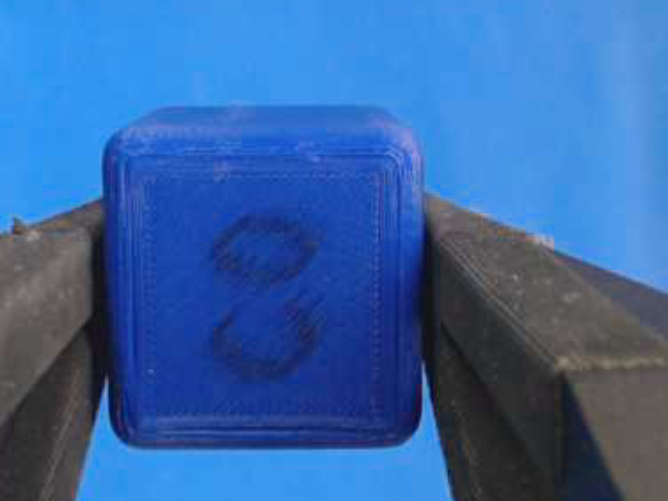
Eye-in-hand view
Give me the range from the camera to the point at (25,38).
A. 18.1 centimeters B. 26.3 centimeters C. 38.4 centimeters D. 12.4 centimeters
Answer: C
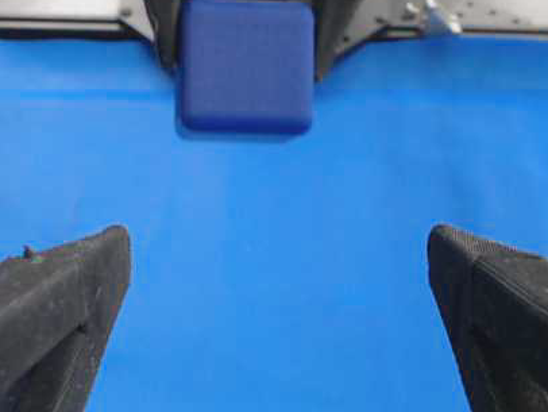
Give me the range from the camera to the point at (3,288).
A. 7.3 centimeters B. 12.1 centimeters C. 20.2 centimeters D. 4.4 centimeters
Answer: B
